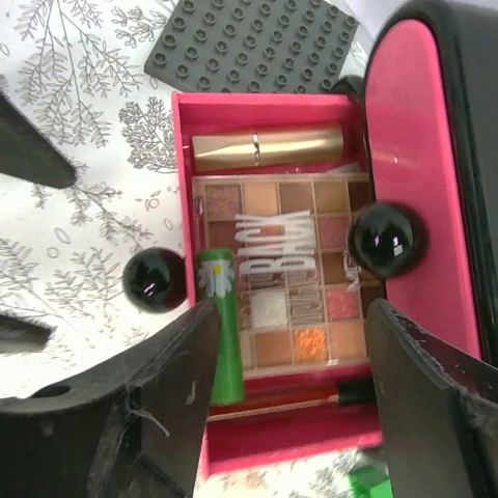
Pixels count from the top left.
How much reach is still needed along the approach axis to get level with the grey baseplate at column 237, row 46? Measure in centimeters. Around 24.2 centimeters.
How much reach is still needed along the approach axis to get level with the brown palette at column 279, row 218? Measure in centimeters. Around 8.0 centimeters.
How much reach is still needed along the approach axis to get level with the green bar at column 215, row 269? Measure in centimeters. Around 4.0 centimeters.
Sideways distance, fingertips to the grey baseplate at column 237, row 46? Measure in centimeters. 4.1 centimeters to the left.
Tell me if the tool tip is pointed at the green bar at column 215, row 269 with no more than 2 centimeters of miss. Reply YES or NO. NO.
